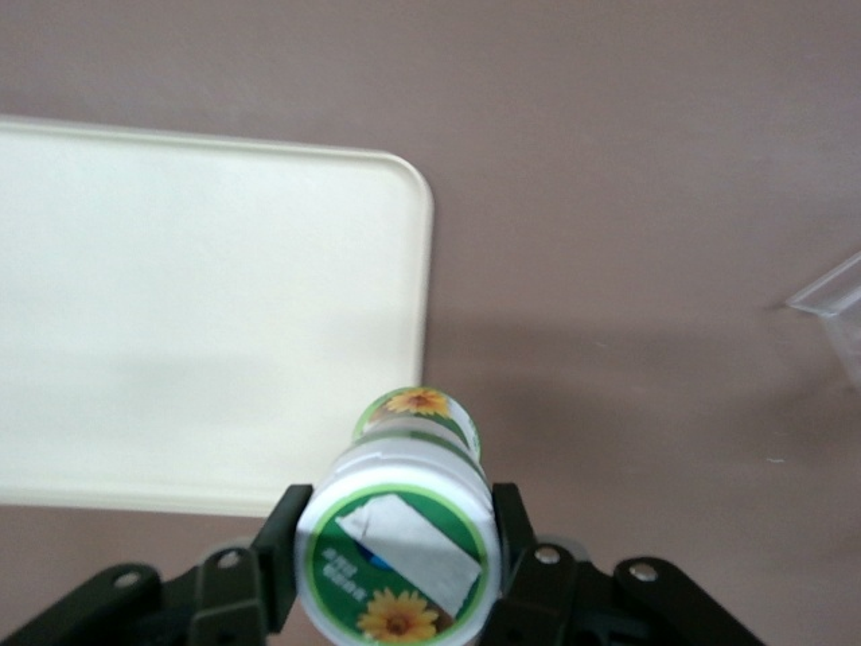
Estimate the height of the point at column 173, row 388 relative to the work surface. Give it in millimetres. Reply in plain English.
Its height is 0 mm.
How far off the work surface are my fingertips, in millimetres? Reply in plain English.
The drop is 227 mm.
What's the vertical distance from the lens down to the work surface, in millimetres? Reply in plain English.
The camera is at 369 mm.
